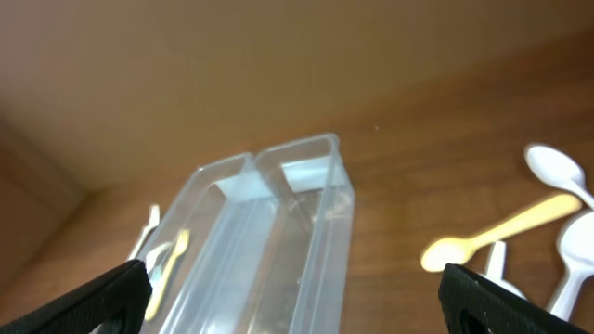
How much up-down offset separates the white handle at (x=563, y=298) from the TCP's approach line in the tool frame? Roughly is fine.
Should be 12 centimetres down.
The white spoon at (x=558, y=171) vs the yellow spoon at (x=450, y=250), closer to tool tip?
Nearer: the yellow spoon
After going 5 centimetres forward, am I still short of the white handle at (x=563, y=298)?
yes
Say whether the arm needs to shift left or right to align with the white handle at (x=563, y=298).
I'm going with right.
